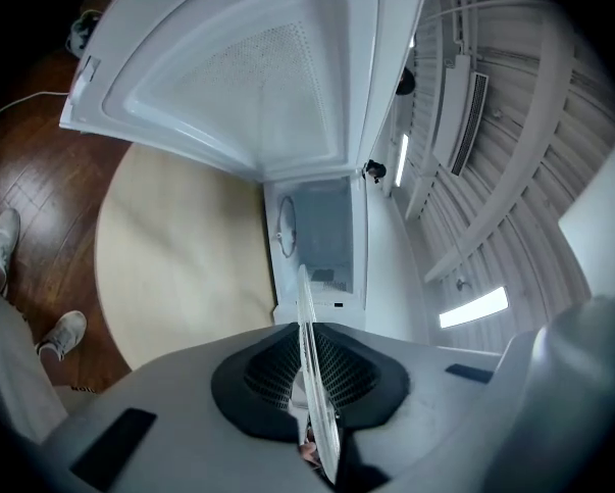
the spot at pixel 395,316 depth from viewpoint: 2.546 m
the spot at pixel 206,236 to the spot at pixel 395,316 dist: 3.251 m
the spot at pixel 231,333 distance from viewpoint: 0.250 m
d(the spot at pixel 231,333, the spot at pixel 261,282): 0.149 m
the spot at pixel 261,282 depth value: 0.377 m
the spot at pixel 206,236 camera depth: 0.215 m
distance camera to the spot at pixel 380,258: 3.242 m
